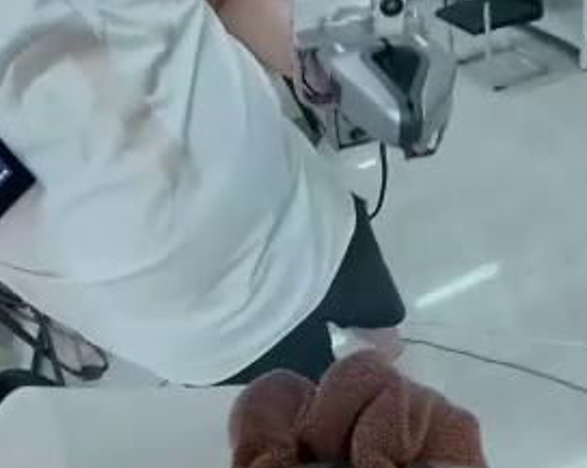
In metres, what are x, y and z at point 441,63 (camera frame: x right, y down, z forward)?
(0.098, -0.127, 0.212)

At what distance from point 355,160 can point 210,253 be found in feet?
5.59

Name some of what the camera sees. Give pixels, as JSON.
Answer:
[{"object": "shade", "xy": [83, 445]}, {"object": "cloth", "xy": [355, 404]}]

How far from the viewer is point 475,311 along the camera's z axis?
3.485ft

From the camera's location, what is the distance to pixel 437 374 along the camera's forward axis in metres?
1.00

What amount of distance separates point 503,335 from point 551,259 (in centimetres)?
37.7

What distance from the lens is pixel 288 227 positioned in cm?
41.1

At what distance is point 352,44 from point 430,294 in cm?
115.0

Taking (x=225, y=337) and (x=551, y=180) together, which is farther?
(x=551, y=180)

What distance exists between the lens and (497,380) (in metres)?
0.88

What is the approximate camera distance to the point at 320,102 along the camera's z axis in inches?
11.42

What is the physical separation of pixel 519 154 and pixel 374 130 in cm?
161.2

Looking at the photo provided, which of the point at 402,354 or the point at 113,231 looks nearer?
the point at 113,231

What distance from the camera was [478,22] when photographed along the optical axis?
1.53 meters

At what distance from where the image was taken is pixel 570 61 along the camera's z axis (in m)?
1.61

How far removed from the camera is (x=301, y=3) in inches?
9.28

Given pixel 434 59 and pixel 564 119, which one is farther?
pixel 564 119

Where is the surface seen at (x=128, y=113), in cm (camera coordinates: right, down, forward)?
(-14.2, -10.4, 27.9)
